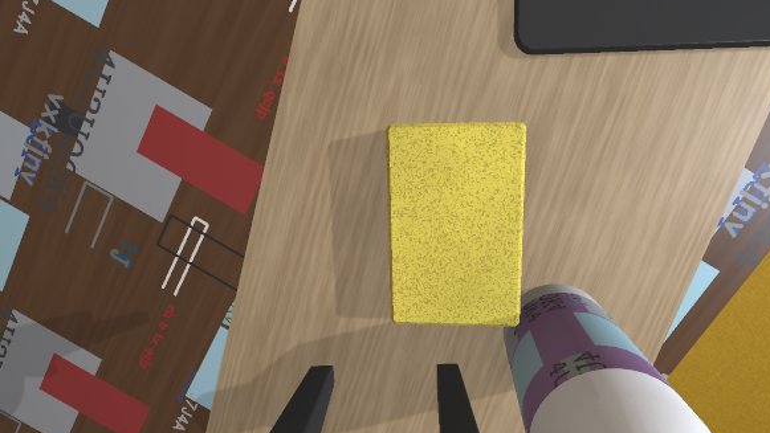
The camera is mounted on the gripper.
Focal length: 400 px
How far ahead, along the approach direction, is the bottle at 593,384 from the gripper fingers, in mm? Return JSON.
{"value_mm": 31}
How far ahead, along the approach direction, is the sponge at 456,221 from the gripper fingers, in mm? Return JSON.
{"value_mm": 109}
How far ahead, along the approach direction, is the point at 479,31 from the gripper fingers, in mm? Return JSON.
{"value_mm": 147}
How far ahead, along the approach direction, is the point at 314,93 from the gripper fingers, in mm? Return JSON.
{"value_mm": 154}
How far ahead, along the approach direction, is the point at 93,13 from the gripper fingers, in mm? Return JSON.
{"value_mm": 170}
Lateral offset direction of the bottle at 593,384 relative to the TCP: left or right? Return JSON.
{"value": "right"}
